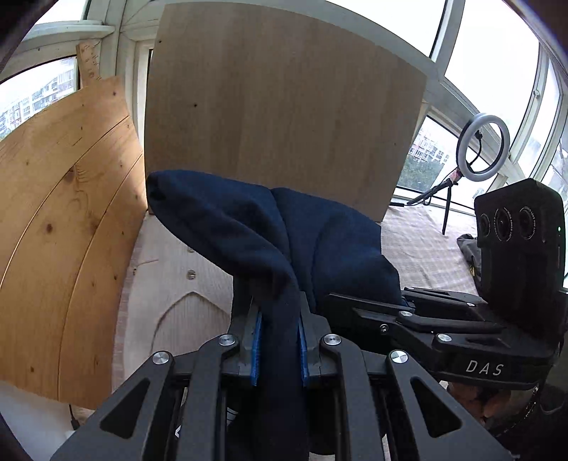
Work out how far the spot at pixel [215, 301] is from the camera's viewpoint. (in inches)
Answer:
10.1 in
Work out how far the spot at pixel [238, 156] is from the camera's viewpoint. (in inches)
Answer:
12.5 in
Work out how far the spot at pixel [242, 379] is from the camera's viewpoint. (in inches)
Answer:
2.5 in
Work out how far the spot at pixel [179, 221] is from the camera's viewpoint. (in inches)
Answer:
4.5 in
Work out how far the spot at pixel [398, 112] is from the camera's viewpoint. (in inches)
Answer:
13.1 in
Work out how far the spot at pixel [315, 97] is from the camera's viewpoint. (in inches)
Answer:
11.3 in
